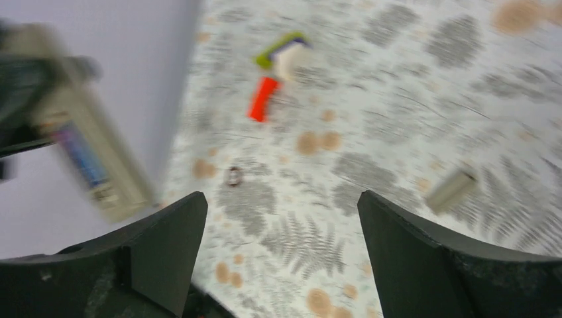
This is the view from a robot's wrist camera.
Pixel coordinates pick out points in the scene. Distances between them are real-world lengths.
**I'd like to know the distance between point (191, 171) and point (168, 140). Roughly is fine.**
197 millimetres

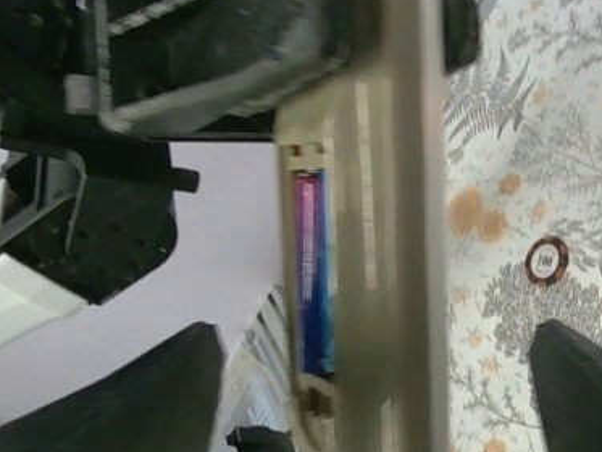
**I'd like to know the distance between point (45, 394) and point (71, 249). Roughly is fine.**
594 millimetres

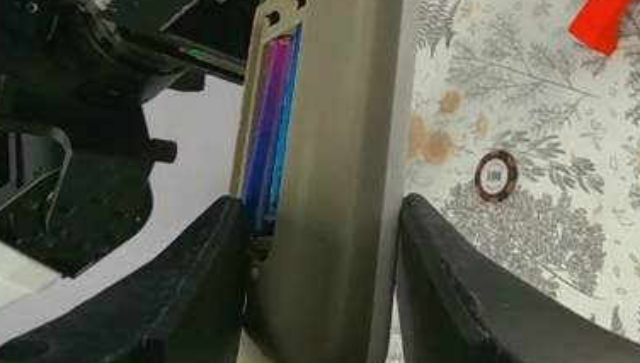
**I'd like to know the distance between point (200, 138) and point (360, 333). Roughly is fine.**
704 millimetres

